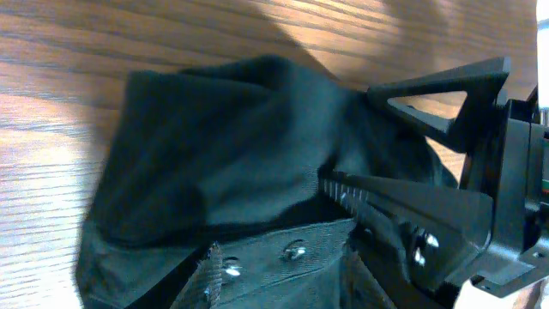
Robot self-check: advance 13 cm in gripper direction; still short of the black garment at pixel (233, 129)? No.
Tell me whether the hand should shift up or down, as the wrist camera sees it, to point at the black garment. up
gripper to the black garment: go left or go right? left
